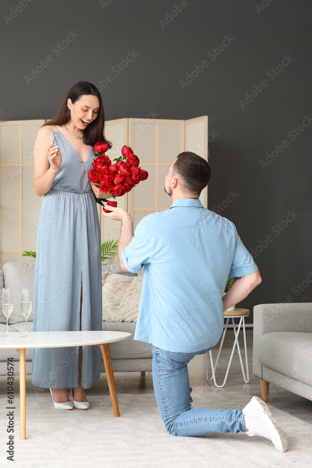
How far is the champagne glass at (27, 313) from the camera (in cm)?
243.4
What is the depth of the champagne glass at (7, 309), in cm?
243.4
